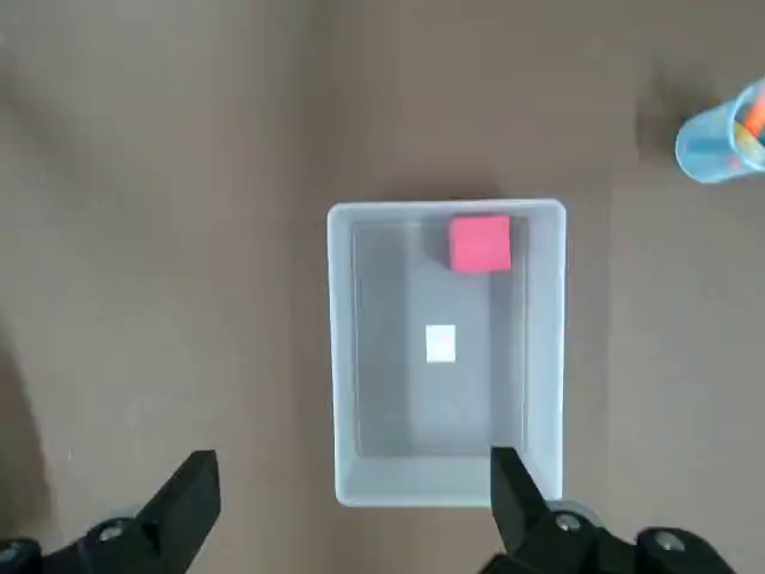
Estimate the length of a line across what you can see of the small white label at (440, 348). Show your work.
Physical size ≈ 4.5 cm
Edge pixels: (440, 325), (440, 361)
Size in pixels = 361 - 325 = 36 px
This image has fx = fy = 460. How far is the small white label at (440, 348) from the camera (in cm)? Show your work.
Depth = focal length · physical size / size in pixels = 460 · 4.5 / 36 = 57.5 cm
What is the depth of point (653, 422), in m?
0.569
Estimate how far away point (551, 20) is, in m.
0.537
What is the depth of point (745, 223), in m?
0.545
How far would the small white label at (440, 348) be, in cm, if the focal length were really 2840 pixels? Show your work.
Depth = focal length · physical size / size in pixels = 2840 · 4.5 / 36 = 355.0 cm
